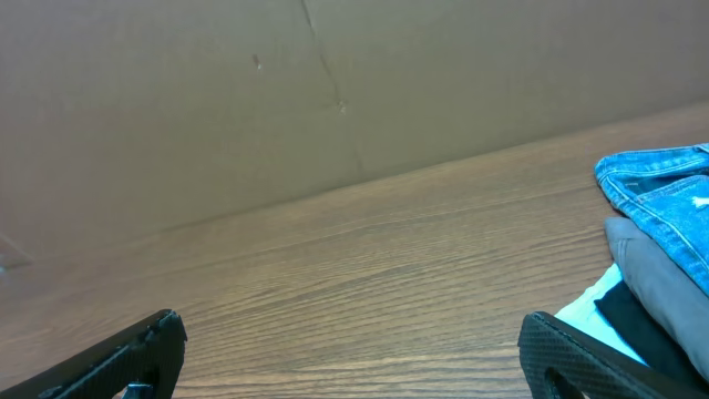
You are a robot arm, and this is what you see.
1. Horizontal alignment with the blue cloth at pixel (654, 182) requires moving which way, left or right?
Right.
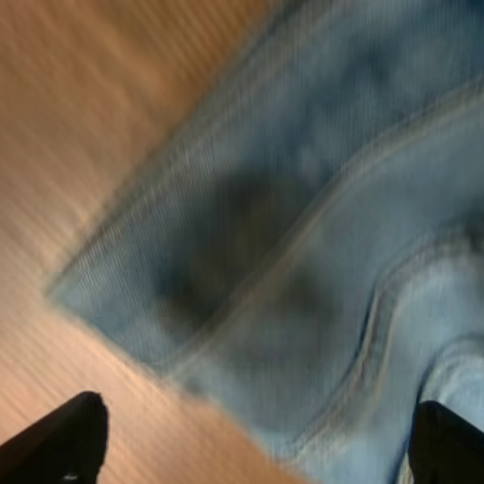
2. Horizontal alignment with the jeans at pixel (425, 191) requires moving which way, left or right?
Right.
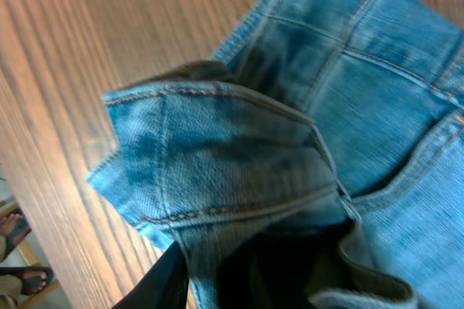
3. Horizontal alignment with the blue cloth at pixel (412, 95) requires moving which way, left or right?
Right.
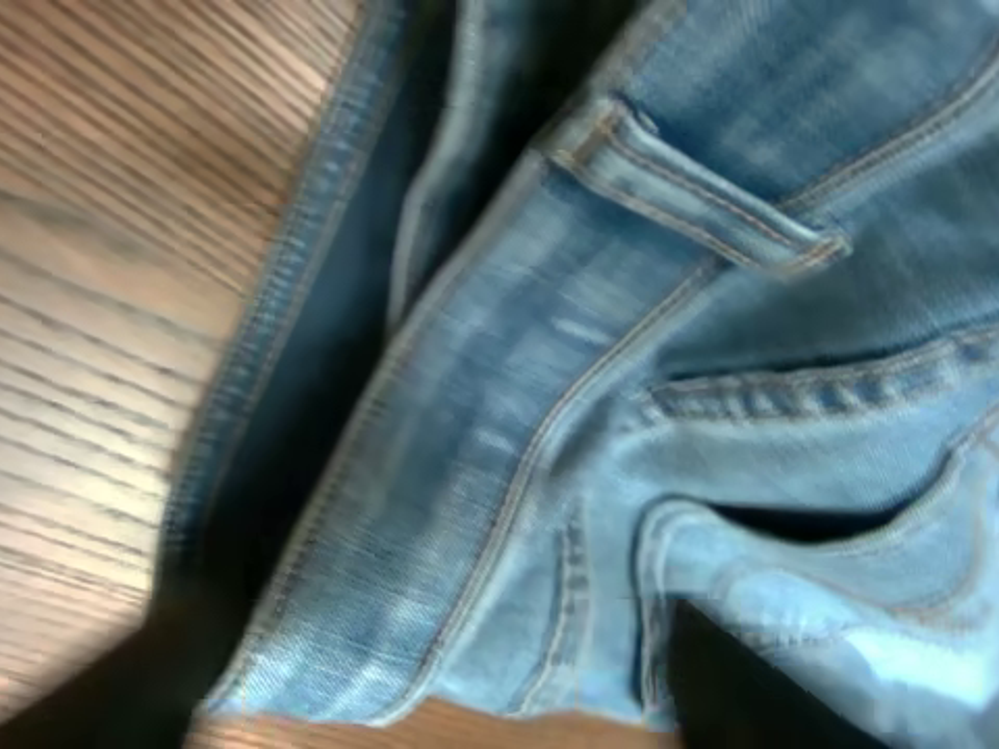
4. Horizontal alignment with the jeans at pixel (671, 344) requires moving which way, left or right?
Right.
